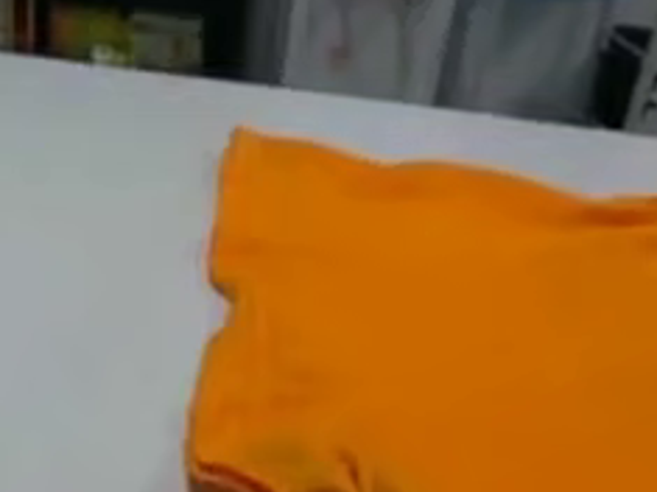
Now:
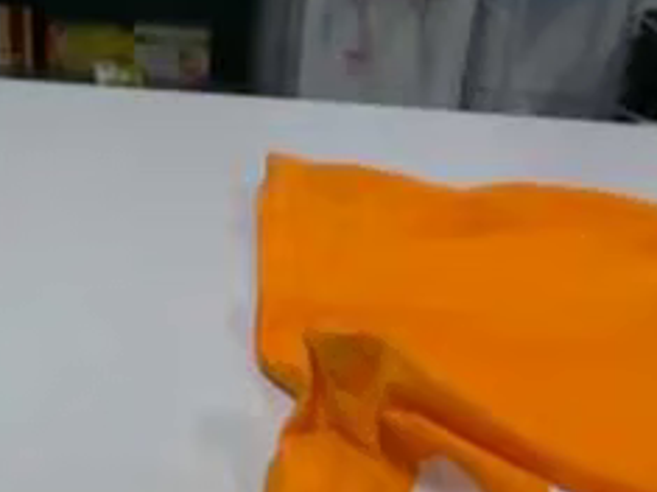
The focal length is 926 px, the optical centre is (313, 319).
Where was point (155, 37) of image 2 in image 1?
[152, 26]
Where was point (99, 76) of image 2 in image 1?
[96, 57]
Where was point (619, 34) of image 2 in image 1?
[589, 47]
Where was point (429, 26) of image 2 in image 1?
[407, 30]
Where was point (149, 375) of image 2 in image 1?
[128, 283]
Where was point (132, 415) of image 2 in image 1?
[114, 307]
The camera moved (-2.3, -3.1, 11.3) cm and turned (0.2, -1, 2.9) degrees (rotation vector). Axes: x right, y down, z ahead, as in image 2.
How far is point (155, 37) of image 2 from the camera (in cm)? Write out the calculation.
Same point in image 1: (152, 26)
Lens distortion: small
Without the rotation = (152, 26) rotated by (-0.2, 1, -2.9) degrees = (154, 38)
Parallax in x = 154 - 155 = -1 px, too small to triangulate
Estimated depth ≈ 176.6 cm
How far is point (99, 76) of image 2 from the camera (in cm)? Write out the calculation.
Same point in image 1: (96, 57)
Lens distortion: small
Without the rotation = (96, 57) rotated by (-0.2, 1, -2.9) degrees = (100, 72)
Parallax in y = 72 - 76 = -4 px, too small to triangulate
Estimated depth ≈ 166.6 cm
